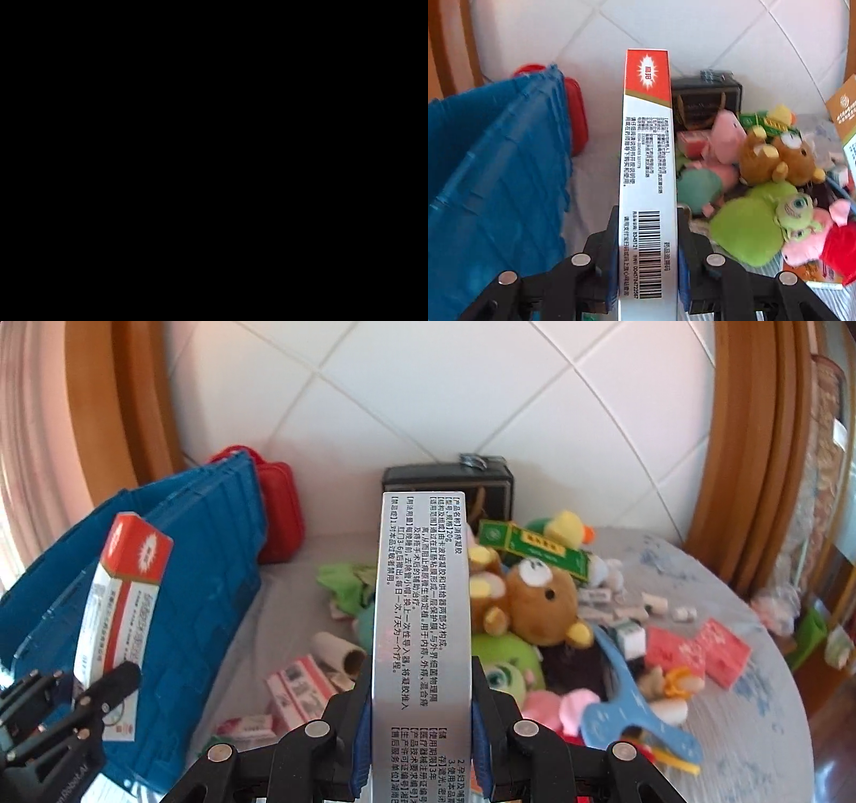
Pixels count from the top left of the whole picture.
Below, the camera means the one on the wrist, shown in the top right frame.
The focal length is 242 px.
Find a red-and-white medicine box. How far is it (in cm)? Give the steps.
Position in the image: (648, 185)
Edges: (619, 187), (676, 187)
Apparent span = 676 - 619 = 57 px
Actual span: about 2.4 cm
Distance from the camera = focal length * actual span / apparent span = 242 * 2.4 / 57 = 10.2 cm
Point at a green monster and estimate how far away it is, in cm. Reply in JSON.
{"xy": [757, 225], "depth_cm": 33.6}
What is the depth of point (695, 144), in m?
0.637
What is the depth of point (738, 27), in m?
0.696
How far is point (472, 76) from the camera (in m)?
0.594
